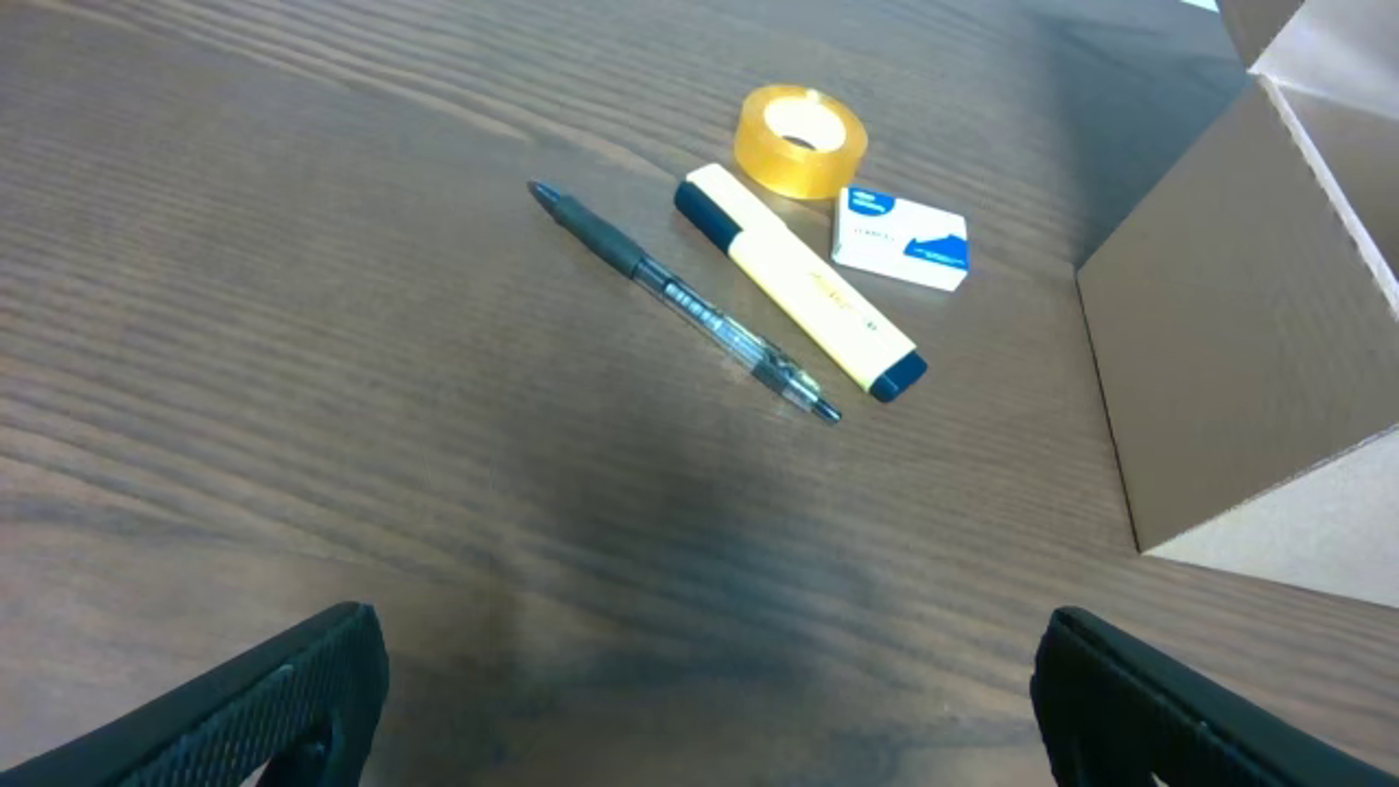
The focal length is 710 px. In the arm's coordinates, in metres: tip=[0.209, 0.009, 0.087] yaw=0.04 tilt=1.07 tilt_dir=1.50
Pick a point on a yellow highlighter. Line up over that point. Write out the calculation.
Yellow highlighter: at (833, 313)
Going straight down, the gripper lands at: (616, 752)
Offset right in the picture ≈ 0.064 m
Offset up in the picture ≈ 0.142 m
Picture right, in the arm's axes = (cos(yaw), sin(yaw)) = (cos(0.04), sin(0.04)) = (0.999, 0.040)
Picture up, in the arm's axes = (-sin(yaw), cos(yaw)) = (-0.040, 0.999)
Move = offset right * picture right + offset up * picture up = 0.064 * (0.999, 0.040) + 0.142 * (-0.040, 0.999) = (0.058, 0.144) m
New position = tip + move = (0.209, 0.009) + (0.058, 0.144) = (0.267, 0.153) m
Length of the move = sqrt(0.058^2 + 0.144^2) = 0.155 m
Lined up before moving (within 0.02 m)? 0.155 >= 0.02, so no
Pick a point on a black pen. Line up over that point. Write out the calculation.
Black pen: at (615, 248)
Going straight down, the gripper lands at: (616, 752)
Offset right in the picture ≈ -0.015 m
Offset up in the picture ≈ 0.161 m
Picture right, in the arm's axes = (cos(yaw), sin(yaw)) = (cos(0.04), sin(0.04)) = (0.999, 0.040)
Picture up, in the arm's axes = (-sin(yaw), cos(yaw)) = (-0.040, 0.999)
Move = offset right * picture right + offset up * picture up = -0.015 * (0.999, 0.040) + 0.161 * (-0.040, 0.999) = (-0.021, 0.160) m
New position = tip + move = (0.209, 0.009) + (-0.021, 0.160) = (0.188, 0.169) m
Length of the move = sqrt((-0.021)^2 + 0.160^2) = 0.161 m
Lined up before moving (within 0.02 m)? 0.161 >= 0.02, so no
